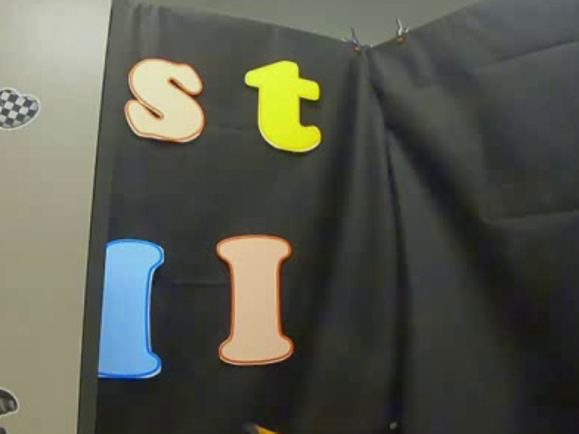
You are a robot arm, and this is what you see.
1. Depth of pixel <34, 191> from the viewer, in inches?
15.0 in.
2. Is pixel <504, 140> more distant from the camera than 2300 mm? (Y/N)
N.
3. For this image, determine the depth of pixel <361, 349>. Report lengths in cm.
103.4 cm.
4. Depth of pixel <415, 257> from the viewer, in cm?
100.6 cm.
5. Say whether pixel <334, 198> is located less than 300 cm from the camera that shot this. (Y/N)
Y.
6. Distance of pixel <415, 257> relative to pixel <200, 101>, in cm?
63.9 cm.
